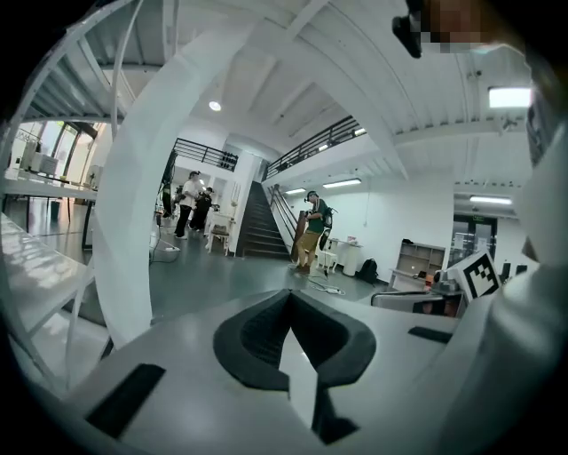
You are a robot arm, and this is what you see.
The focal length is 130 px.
Estimate the camera's range to the point at (216, 216).
Answer: The range from the camera to the point at (216, 216) is 8 feet.
How far is the point at (370, 219) to the point at (200, 249)?
Answer: The 3D distance between the point at (370, 219) and the point at (200, 249) comes to 13 feet.
How far apart are the point at (213, 245) and the point at (238, 265) in real space, point to point?
Answer: Straight-line distance, the point at (213, 245) to the point at (238, 265): 4 feet.
Depth of the point at (299, 224) from the viewer?
Answer: The photo places the point at (299, 224) at a depth of 10 feet.
Please give distance of the point at (299, 224) from the point at (262, 238).
Answer: The 3D distance between the point at (299, 224) and the point at (262, 238) comes to 3 feet.
Let me know the depth of the point at (213, 245).
Answer: The point at (213, 245) appears at a camera distance of 9 feet.
If I'm looking through this camera, how far away is the point at (370, 219)?
Answer: Relative to the camera, the point at (370, 219) sits at a depth of 10 feet.
30 feet — is the point at (262, 238) closer than that to the camera?
Answer: Yes
